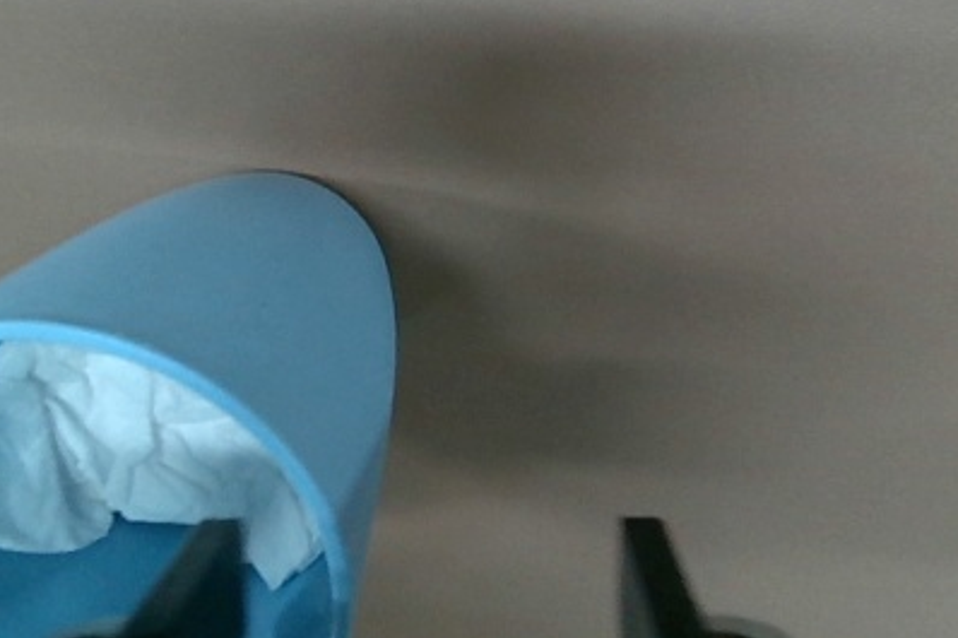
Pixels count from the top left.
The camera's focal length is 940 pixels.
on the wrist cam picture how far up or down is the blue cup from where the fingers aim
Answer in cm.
up 5.1 cm
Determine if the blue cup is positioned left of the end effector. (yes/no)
yes
